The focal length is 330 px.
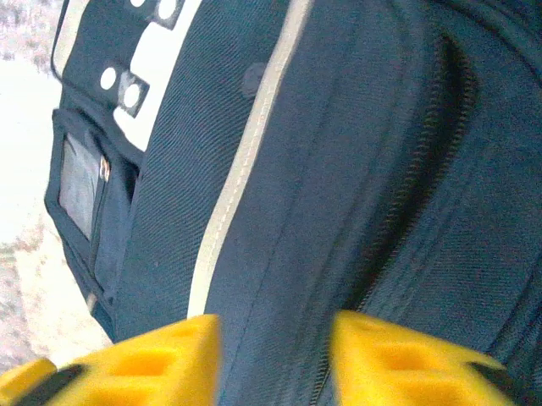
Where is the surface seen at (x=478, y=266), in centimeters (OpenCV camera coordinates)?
(5.8, 1.8, 9.2)

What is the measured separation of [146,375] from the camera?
73 mm

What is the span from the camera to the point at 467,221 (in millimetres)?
93

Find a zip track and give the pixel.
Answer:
(415, 168)

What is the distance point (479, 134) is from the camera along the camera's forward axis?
92 millimetres

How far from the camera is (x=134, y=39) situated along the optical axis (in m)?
0.226

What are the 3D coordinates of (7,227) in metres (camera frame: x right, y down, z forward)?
(-0.554, 0.050, 0.684)

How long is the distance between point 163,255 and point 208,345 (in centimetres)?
11.0

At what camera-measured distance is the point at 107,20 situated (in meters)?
0.247

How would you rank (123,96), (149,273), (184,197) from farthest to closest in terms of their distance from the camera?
(123,96), (149,273), (184,197)

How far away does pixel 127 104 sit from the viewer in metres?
0.225

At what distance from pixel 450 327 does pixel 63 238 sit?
1.157ft

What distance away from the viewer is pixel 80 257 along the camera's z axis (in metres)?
0.301

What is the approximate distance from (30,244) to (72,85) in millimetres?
519

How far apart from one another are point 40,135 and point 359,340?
0.594 meters

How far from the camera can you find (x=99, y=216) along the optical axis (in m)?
0.260

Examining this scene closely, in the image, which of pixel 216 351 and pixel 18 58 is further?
pixel 18 58

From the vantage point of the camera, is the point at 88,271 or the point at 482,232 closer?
the point at 482,232
